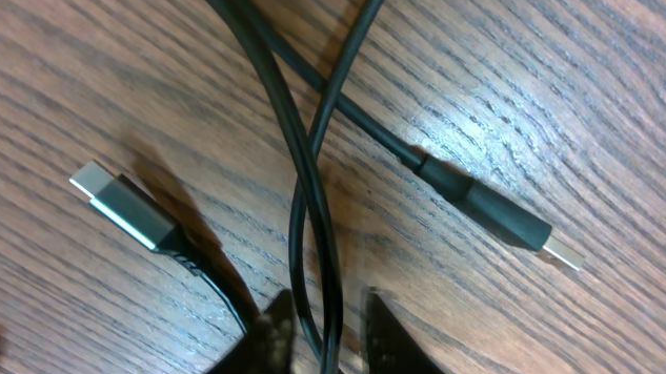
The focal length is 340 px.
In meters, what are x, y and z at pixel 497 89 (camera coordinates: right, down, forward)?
(0.044, -0.026, 0.091)

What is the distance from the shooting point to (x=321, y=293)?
110mm

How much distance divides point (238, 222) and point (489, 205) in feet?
0.234

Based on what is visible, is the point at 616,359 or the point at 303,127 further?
the point at 616,359

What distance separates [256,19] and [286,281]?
0.077 meters

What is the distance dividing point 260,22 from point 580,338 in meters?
0.138

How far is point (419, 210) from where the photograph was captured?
0.331 ft

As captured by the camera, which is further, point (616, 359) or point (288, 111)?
point (616, 359)

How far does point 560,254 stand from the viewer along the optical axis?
3.99 inches

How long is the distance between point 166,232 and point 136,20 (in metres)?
0.058

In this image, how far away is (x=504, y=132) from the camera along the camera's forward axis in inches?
3.69

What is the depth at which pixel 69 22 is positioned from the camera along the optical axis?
91 mm

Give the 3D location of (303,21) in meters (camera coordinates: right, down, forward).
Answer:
(-0.008, -0.043, 0.088)

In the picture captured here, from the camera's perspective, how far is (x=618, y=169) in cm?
9.5

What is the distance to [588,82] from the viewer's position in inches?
3.52

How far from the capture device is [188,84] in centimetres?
9.4

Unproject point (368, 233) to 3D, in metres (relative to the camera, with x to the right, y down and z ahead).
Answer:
(0.011, 0.014, 0.104)

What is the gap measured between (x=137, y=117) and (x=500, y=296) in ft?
0.402

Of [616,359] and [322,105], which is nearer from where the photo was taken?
[322,105]

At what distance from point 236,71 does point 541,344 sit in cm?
12.8

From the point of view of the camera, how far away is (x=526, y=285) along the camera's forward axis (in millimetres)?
106
